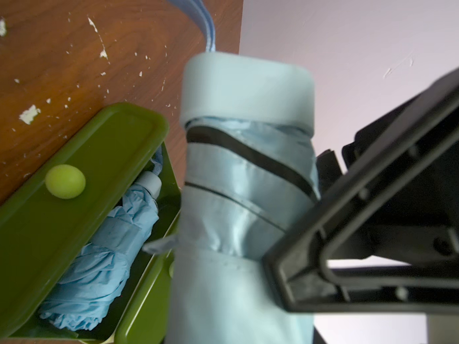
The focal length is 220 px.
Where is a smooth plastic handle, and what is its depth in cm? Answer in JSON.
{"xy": [247, 86], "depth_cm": 6.8}
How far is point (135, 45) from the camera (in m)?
0.257
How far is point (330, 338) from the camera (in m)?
0.073
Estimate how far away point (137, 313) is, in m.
0.255
